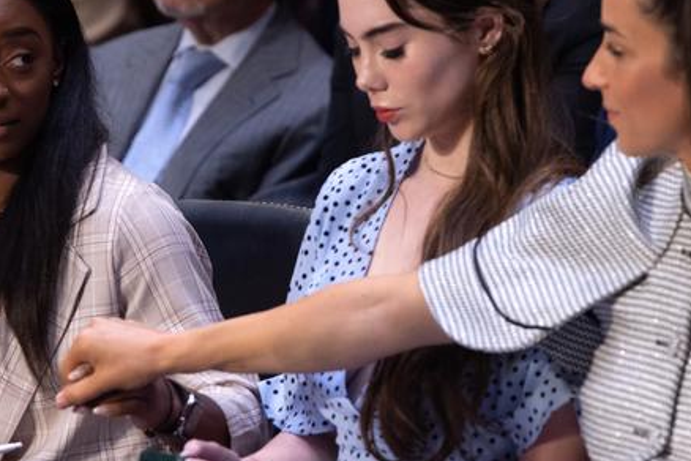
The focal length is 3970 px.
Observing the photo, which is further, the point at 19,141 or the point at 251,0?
the point at 251,0

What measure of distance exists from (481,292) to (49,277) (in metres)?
0.95

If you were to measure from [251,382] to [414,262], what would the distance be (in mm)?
437

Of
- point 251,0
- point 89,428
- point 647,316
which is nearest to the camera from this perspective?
point 647,316

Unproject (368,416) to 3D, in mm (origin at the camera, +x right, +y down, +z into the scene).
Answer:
(25, 199, 4260)

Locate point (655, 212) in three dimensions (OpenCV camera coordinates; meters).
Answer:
(0.30, -0.02, 3.89)

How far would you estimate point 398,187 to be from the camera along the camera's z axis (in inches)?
182

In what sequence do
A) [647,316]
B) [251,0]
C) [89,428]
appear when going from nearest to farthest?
[647,316]
[89,428]
[251,0]

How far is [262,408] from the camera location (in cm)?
476

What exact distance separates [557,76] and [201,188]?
1228 mm

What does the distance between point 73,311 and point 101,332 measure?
64 cm

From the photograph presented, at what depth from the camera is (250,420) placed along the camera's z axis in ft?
15.3

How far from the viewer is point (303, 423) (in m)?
4.59

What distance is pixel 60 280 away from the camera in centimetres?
470

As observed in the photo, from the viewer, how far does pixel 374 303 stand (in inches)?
154

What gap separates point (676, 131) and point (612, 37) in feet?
0.40

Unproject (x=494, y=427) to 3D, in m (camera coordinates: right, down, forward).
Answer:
(0.16, 0.21, 4.22)

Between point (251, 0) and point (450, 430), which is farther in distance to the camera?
point (251, 0)

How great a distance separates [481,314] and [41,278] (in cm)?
96

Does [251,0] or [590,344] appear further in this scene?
[251,0]

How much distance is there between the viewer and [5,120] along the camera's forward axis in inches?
188

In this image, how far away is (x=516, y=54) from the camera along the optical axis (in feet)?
14.5

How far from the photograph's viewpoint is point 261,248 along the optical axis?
17.3 ft
